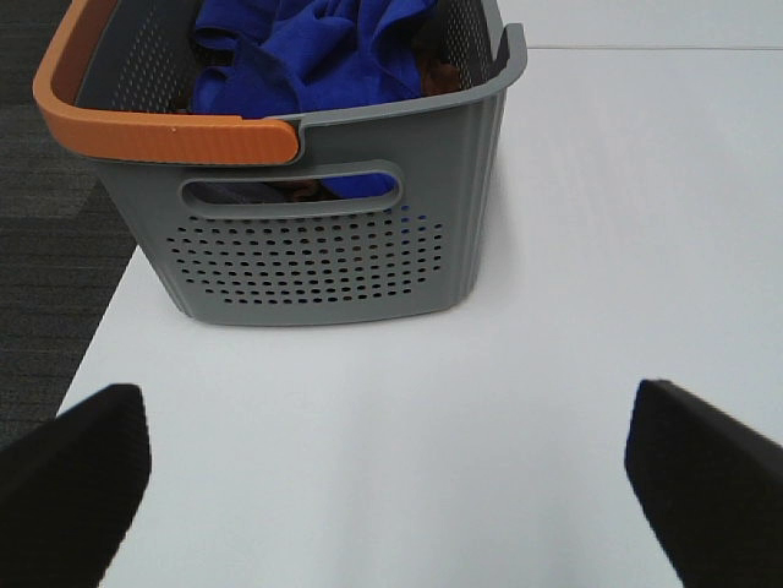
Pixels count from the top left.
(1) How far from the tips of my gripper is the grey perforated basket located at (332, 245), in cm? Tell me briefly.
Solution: The grey perforated basket located at (332, 245) lies roughly 25.7 cm from the fingertips.
